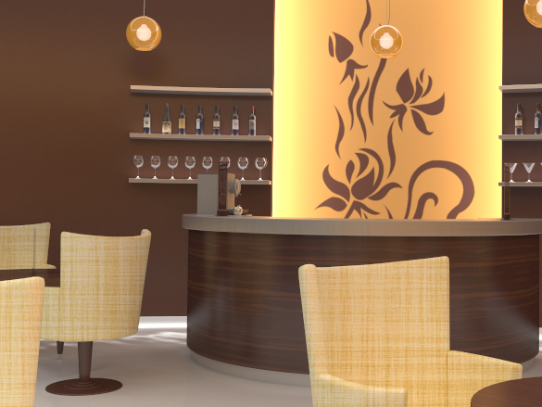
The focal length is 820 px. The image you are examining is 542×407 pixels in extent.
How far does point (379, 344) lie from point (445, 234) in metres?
2.45

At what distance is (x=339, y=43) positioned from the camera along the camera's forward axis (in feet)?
28.3

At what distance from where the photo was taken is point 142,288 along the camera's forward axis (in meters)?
5.42

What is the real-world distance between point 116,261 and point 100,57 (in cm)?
332

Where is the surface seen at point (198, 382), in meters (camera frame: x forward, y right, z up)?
(5.58, -0.48, -1.19)

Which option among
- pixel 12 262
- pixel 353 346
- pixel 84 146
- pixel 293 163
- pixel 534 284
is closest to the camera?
pixel 353 346

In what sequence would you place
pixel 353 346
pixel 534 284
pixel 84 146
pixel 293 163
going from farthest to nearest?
pixel 293 163, pixel 84 146, pixel 534 284, pixel 353 346

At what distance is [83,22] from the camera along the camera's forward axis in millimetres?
7864

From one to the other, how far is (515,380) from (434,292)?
601 millimetres

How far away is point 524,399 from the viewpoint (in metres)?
2.25

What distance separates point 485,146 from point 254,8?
271 centimetres

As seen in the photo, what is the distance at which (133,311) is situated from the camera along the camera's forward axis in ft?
17.5

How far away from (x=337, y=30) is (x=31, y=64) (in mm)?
3110

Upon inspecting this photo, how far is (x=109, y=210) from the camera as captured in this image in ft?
26.0

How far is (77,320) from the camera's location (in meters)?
5.10

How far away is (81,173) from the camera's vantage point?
7865 millimetres

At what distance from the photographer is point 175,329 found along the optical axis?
7839 millimetres

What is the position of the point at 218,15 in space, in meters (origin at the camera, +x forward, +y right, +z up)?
(8.03, -0.52, 1.84)

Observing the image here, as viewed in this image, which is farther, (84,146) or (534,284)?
(84,146)

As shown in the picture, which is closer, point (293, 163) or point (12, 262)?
point (12, 262)

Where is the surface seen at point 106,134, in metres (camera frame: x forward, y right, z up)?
(7.91, -1.56, 0.65)

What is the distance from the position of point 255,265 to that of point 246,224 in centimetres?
28

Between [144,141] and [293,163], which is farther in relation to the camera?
[293,163]
